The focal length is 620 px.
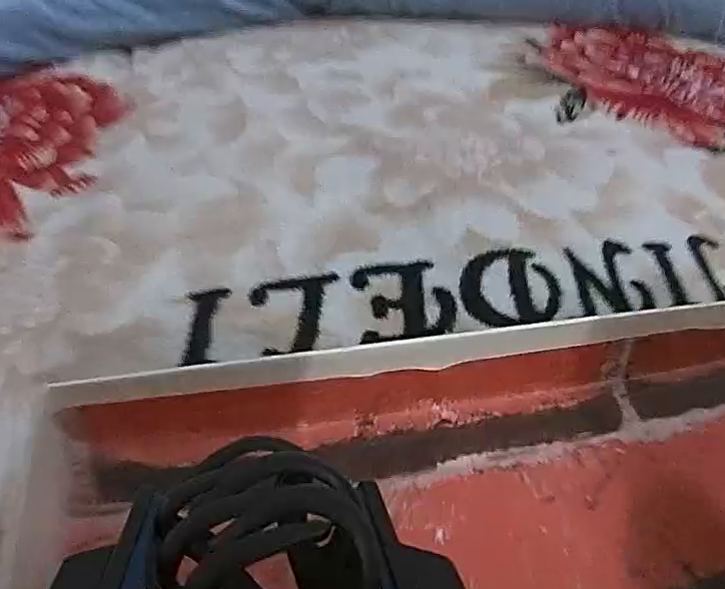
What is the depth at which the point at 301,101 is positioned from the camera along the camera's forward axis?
400mm

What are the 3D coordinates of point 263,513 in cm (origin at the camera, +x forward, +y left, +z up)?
(9.0, 1.5, -3.4)

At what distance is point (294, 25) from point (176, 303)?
357 mm

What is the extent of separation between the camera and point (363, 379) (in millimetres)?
204

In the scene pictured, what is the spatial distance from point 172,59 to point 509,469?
1.403ft

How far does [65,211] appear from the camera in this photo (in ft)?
1.045

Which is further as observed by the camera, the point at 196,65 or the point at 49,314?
the point at 196,65

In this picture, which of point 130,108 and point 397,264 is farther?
point 130,108

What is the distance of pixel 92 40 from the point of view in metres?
0.475

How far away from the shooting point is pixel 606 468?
203 mm

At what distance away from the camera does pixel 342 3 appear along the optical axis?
50.8cm

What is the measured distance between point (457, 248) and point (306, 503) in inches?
8.27

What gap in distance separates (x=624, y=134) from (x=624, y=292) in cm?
16.1

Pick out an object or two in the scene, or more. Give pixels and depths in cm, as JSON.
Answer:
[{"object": "shallow tray", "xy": [432, 362], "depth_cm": 20.7}]

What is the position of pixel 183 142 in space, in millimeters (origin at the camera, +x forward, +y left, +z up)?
(367, 108, 96)

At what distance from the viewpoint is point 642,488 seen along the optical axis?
0.646ft

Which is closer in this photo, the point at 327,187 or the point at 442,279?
the point at 442,279

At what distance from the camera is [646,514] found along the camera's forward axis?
0.622ft
